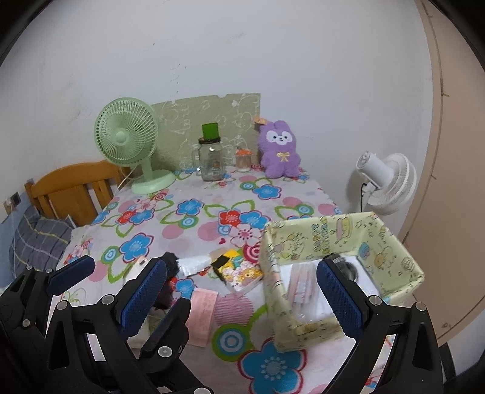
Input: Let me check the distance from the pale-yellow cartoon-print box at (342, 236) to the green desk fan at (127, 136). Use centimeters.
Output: It comes to 55.3 cm.
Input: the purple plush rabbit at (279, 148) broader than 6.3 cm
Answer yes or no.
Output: yes
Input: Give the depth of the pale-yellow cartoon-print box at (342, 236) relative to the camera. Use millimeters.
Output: I'd say 267 mm.
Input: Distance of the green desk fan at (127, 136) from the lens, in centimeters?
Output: Its depth is about 41.6 cm.
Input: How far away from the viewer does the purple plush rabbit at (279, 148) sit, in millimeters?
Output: Close to 581 mm.
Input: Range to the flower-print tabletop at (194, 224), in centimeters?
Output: Somewhere near 41.5 cm.
